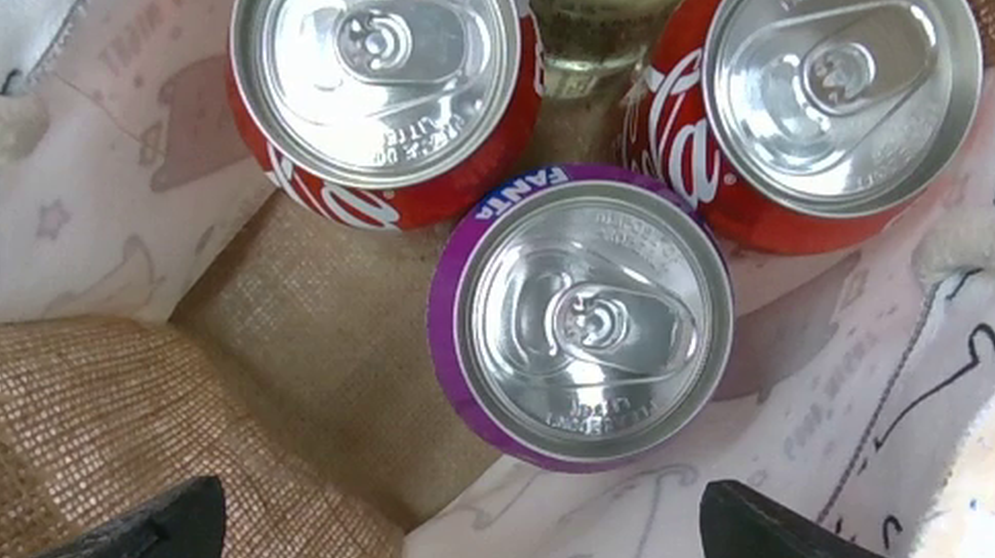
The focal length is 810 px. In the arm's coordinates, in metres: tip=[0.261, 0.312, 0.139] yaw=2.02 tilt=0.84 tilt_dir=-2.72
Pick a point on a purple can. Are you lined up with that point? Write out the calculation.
Purple can: at (591, 314)
Spot straight below the gripper: (457, 425)
Offset right in the image ≈ 0.025 m
Offset up in the image ≈ 0.033 m
Image right, in the arm's axes = (cos(yaw), sin(yaw)) = (cos(2.02), sin(2.02)) = (-0.434, 0.901)
Image up, in the arm's axes = (-sin(yaw), cos(yaw)) = (-0.901, -0.434)
Move = offset right · image right + offset up · image up = 0.025 · (-0.434, 0.901) + 0.033 · (-0.901, -0.434) = (-0.041, 0.008) m
New position = tip + move = (0.261, 0.312) + (-0.041, 0.008) = (0.220, 0.320) m
Length of the move = √((-0.041)² + 0.008²) = 0.042 m
Lined up (within 0.02 m)? 0.042 ≥ 0.02, so no
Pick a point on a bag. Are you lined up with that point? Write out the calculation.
Bag: at (76, 435)
Spot straight below the gripper: (457, 425)
Offset right in the image ≈ -0.078 m
Offset up in the image ≈ 0.008 m
Image right, in the arm's axes = (cos(yaw), sin(yaw)) = (cos(2.02), sin(2.02)) = (-0.434, 0.901)
Image up, in the arm's axes = (-sin(yaw), cos(yaw)) = (-0.901, -0.434)
Move = offset right · image right + offset up · image up = -0.078 · (-0.434, 0.901) + 0.008 · (-0.901, -0.434) = (0.027, -0.074) m
New position = tip + move = (0.261, 0.312) + (0.027, -0.074) = (0.288, 0.238) m
Length of the move = √(0.027² + (-0.074)²) = 0.079 m
Lined up (within 0.02 m)? 0.079 ≥ 0.02, so no
